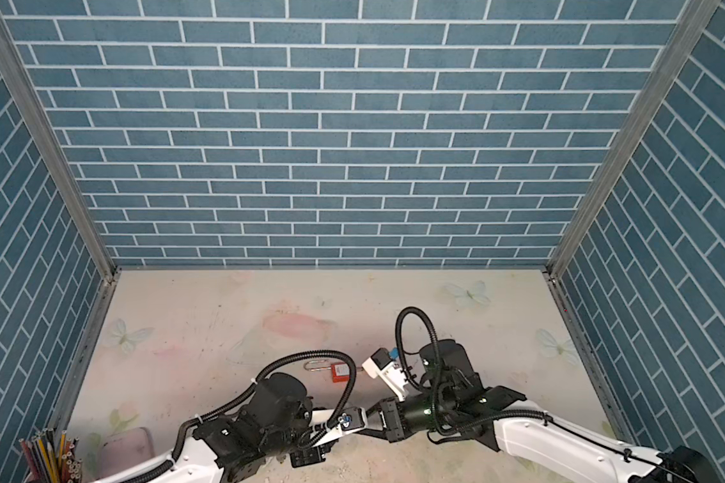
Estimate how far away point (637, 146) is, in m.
0.974
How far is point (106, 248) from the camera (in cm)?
121.9
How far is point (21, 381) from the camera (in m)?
0.909
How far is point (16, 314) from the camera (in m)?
0.885
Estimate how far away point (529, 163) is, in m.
1.035
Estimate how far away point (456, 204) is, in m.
1.123
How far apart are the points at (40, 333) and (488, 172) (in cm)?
102.4
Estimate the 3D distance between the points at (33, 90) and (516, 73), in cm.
92.3
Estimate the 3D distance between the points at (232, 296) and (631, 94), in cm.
95.6
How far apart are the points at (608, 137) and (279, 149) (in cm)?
69.7
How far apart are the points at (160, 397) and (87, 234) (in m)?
0.467
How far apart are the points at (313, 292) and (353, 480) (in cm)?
49.1
